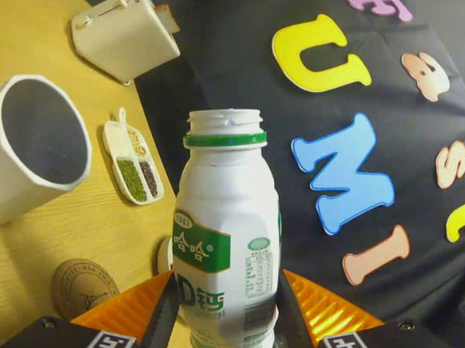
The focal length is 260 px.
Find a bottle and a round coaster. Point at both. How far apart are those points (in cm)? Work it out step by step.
Bottle: pixel (227, 220), depth ≈ 10.1 cm
Round coaster: pixel (83, 287), depth ≈ 19.9 cm
Difference in the image plane ≈ 17.7 cm
Depth difference = 19.9 - 10.1 = 9.8 cm
Distance = √(difference in the image plane² + depth difference²) = √(17.7² + 9.8²) = 20.2 cm
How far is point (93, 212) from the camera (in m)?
0.306
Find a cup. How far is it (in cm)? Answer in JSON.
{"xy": [16, 162], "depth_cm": 8.9}
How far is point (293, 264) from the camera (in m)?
0.792
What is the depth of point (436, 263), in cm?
73.7
